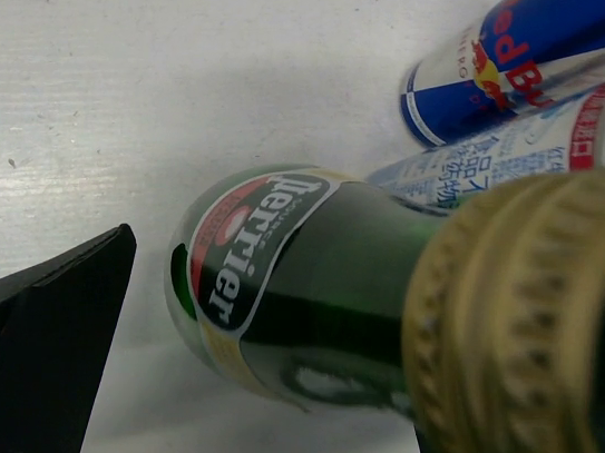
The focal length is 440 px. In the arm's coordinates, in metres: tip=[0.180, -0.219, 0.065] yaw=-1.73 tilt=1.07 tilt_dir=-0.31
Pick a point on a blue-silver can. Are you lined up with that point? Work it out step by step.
Blue-silver can: pixel (552, 41)
Spot straight below the gripper: (227, 245)
Error right in the picture ≈ 0.087 m
Error up in the picture ≈ 0.064 m
Picture right, in the arm's axes = (cos(yaw), sin(yaw)) = (cos(-1.73), sin(-1.73)) = (-0.159, -0.987)
Picture up, in the arm's axes = (-sin(yaw), cos(yaw)) = (0.987, -0.159)
Move = error right × picture right + error up × picture up = 0.087 × (-0.159, -0.987) + 0.064 × (0.987, -0.159) = (0.049, -0.096) m
New position = tip + move = (0.180, -0.219) + (0.049, -0.096) = (0.229, -0.315) m
Length of the move = √(0.049² + (-0.096)²) = 0.108 m
Lined up (within 0.02 m)? 0.108 ≥ 0.02, so no
